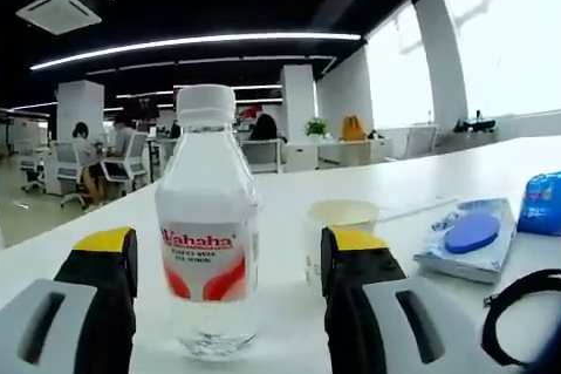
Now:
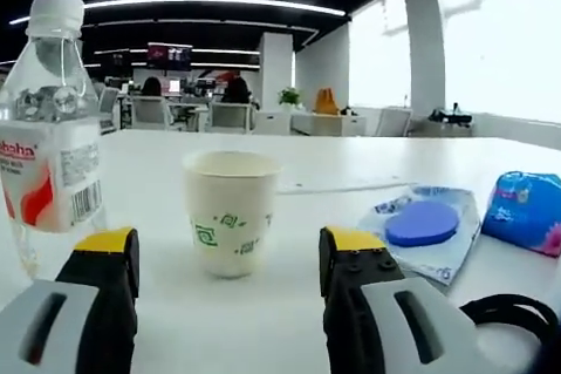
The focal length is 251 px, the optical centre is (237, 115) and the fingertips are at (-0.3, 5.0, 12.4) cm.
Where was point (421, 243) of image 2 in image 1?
[472, 248]
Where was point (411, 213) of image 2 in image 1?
[461, 226]
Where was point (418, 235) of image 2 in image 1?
[469, 242]
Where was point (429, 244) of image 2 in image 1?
[479, 248]
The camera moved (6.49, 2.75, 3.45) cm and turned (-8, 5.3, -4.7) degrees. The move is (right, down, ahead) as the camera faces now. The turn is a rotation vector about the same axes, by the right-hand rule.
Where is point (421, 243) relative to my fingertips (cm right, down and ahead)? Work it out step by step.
In image 1: (472, 248)
Lens distortion: too large to triangulate
Estimated depth: about 14.6 cm
Right of the camera: about 15.4 cm
Down from the camera: about 10.7 cm
From the fingertips = (right, down, depth) - fingertips = (15.4, 10.7, 14.6) - (-0.3, 5.0, 12.4) = (15.7, 5.7, 2.2) cm
Between the fingers? no
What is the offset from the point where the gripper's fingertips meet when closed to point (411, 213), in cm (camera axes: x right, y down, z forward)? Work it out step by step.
In image 1: (461, 226)
Lens distortion: too large to triangulate
Estimated depth: about 19.6 cm
Right of the camera: about 17.9 cm
Down from the camera: about 10.1 cm
From the fingertips = (right, down, depth) - fingertips = (17.9, 10.1, 19.6) - (-0.3, 5.0, 12.4) = (18.2, 5.1, 7.2) cm
Between the fingers? no
